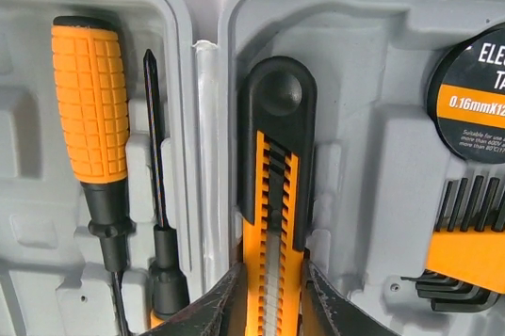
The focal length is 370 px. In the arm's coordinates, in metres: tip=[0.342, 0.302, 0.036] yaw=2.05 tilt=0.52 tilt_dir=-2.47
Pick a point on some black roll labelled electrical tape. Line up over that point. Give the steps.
Black roll labelled electrical tape: pixel (501, 89)
Going straight down, the gripper lands at: (275, 269)
Offset right in the picture ≈ 0.072 m
Offset up in the picture ≈ 0.071 m
Picture right, in the arm's axes = (cos(yaw), sin(yaw)) = (cos(2.05), sin(2.05)) = (-0.461, 0.887)
Picture up, in the arm's axes = (-sin(yaw), cos(yaw)) = (-0.887, -0.461)
Move = offset right × picture right + offset up × picture up = 0.072 × (-0.461, 0.887) + 0.071 × (-0.887, -0.461) = (-0.096, 0.031) m
New position = tip + move = (0.342, 0.302) + (-0.096, 0.031) = (0.246, 0.333) m
Distance to move = √((-0.096)² + 0.031²) = 0.101 m
Already lined up (within 0.02 m)? 0.101 ≥ 0.02, so no
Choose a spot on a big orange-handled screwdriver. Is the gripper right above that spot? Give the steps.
Big orange-handled screwdriver: pixel (87, 54)
Going straight down, the gripper lands at: (275, 269)
Offset right in the picture ≈ -0.061 m
Offset up in the picture ≈ 0.079 m
Picture right, in the arm's axes = (cos(yaw), sin(yaw)) = (cos(2.05), sin(2.05)) = (-0.461, 0.887)
Picture up, in the arm's axes = (-sin(yaw), cos(yaw)) = (-0.887, -0.461)
Move = offset right × picture right + offset up × picture up = -0.061 × (-0.461, 0.887) + 0.079 × (-0.887, -0.461) = (-0.042, -0.091) m
New position = tip + move = (0.342, 0.302) + (-0.042, -0.091) = (0.300, 0.211) m
Distance to move = √((-0.042)² + (-0.091)²) = 0.100 m
Lined up (within 0.02 m)? 0.100 ≥ 0.02, so no
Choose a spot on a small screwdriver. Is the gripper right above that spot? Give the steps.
Small screwdriver: pixel (170, 286)
Going straight down, the gripper lands at: (275, 269)
Offset right in the picture ≈ -0.044 m
Offset up in the picture ≈ -0.010 m
Picture right, in the arm's axes = (cos(yaw), sin(yaw)) = (cos(2.05), sin(2.05)) = (-0.461, 0.887)
Picture up, in the arm's axes = (-sin(yaw), cos(yaw)) = (-0.887, -0.461)
Move = offset right × picture right + offset up × picture up = -0.044 × (-0.461, 0.887) + (-0.010) × (-0.887, -0.461) = (0.029, -0.034) m
New position = tip + move = (0.342, 0.302) + (0.029, -0.034) = (0.371, 0.268) m
Distance to move = √(0.029² + (-0.034)²) = 0.045 m
Lined up (within 0.02 m)? 0.045 ≥ 0.02, so no
